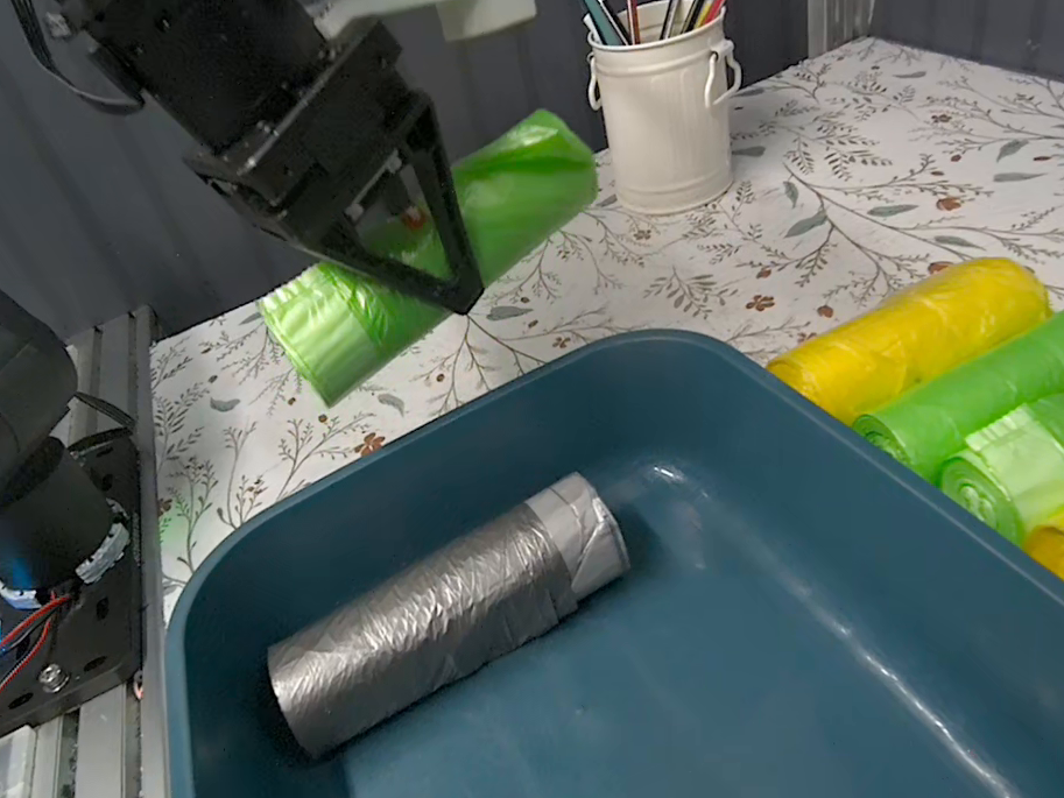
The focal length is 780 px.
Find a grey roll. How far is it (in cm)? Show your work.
Location: (509, 579)
Edges: (281, 712), (614, 520)
Size in the image = √((614 − 281)² + (712 − 520)²) = 384 px
Physical size ≈ 14.4 cm
Depth = focal length × physical size / size in the image = 780 × 14.4 / 384 = 29.2 cm
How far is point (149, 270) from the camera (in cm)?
69.6
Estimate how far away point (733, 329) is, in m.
0.466
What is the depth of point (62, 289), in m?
0.678
